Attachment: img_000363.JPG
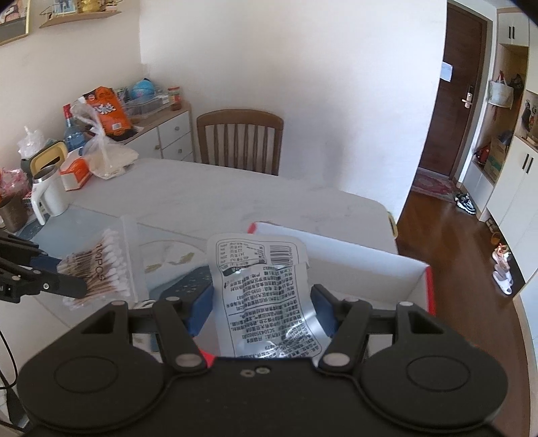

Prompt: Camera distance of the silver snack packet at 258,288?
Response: Close to 125 millimeters.

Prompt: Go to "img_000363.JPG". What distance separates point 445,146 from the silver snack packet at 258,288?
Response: It comes to 2916 millimeters.

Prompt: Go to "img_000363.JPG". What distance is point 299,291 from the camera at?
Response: It's about 126 millimeters away.

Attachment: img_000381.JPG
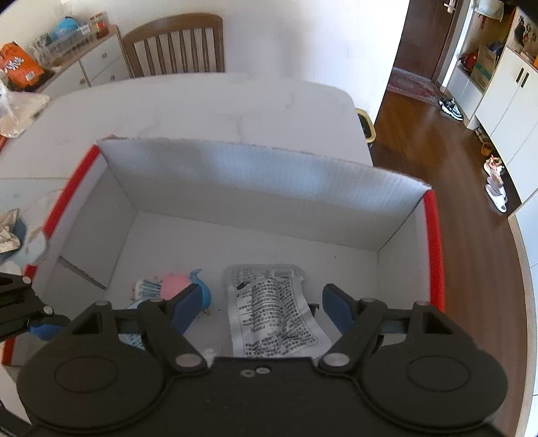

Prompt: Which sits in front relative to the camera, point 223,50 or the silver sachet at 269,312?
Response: It's the silver sachet at 269,312.

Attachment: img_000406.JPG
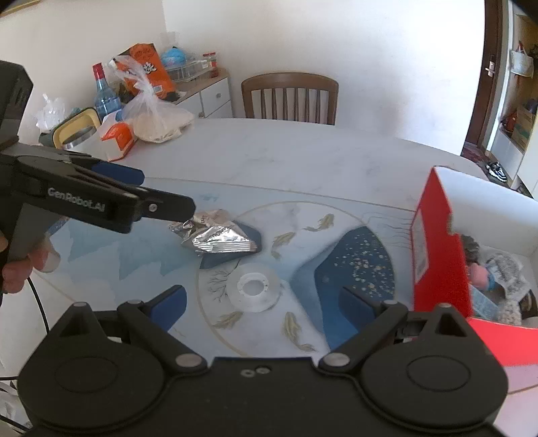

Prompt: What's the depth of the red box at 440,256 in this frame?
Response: Roughly 189 millimeters from the viewpoint.

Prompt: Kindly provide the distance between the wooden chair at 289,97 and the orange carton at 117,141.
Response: approx 797 millimeters

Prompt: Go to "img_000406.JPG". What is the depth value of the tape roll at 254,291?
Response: About 257 millimeters.

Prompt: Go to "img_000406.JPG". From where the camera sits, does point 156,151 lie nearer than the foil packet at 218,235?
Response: no

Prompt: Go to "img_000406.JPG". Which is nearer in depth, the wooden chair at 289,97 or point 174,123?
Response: Point 174,123 is nearer the lens.

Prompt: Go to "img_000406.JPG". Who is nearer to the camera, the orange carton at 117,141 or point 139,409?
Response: Point 139,409, by the look of it.

